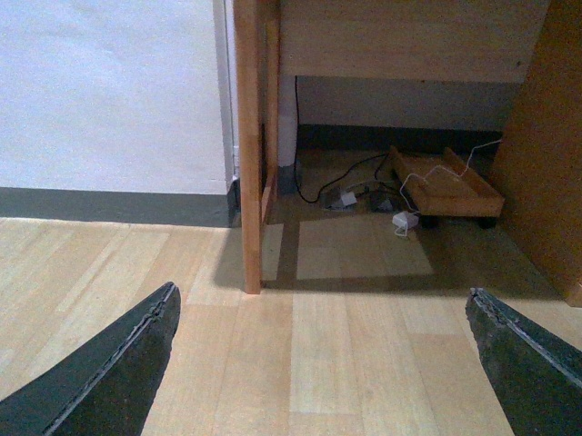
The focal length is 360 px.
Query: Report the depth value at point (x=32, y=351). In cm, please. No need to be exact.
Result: 68 centimetres
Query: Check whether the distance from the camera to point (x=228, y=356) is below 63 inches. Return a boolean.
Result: true
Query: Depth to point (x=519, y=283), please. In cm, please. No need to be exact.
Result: 89 centimetres
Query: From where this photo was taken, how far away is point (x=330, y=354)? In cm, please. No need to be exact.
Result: 70 centimetres
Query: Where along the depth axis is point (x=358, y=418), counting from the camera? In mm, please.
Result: 587 millimetres
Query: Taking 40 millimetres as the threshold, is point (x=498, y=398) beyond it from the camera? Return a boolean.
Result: true
